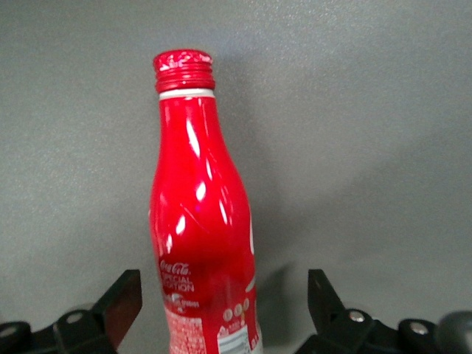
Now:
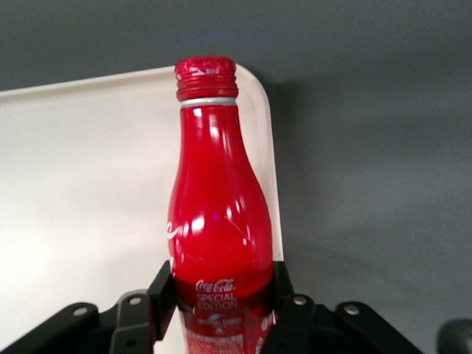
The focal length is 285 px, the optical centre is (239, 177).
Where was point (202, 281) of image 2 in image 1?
moved
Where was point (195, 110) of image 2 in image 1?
moved
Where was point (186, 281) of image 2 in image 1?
moved
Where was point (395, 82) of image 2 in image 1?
out of view
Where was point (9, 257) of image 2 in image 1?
out of view
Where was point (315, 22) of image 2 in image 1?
out of view
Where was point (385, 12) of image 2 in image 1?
out of view
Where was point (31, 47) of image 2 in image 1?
out of view
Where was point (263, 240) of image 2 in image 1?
moved
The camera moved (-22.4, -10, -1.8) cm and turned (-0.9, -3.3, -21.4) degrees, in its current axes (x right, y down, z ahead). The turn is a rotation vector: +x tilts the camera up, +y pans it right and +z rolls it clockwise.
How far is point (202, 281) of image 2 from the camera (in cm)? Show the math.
Same point in image 1: it moved, so can't triangulate
Estimated depth: about 11.8 cm
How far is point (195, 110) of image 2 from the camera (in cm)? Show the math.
Same point in image 1: it moved, so can't triangulate
Estimated depth: about 11.6 cm
